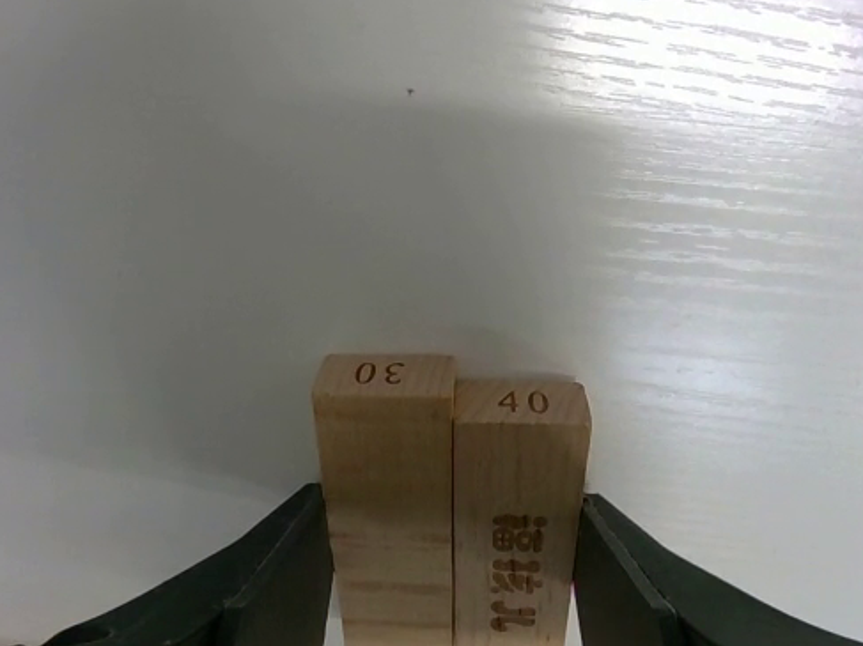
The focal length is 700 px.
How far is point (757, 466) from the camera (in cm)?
14.4
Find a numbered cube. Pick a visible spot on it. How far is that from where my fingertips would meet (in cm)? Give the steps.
Where the fingertips would meet: pixel (449, 501), depth ≈ 14.9 cm
Numbered cube: pixel (381, 407), depth ≈ 11.8 cm
Ahead = object depth - fingertip depth = 11.8 - 14.9 = -3.1 cm
Right of the fingertips ≈ -1.1 cm
Down from the fingertips ≈ -2.0 cm
Straight-line distance = √(ahead² + right² + down²) = √((-3.1)² + (-1.1)² + (-2.0)²) = 3.8 cm
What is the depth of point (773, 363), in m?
0.13
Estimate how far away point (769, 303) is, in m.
0.12
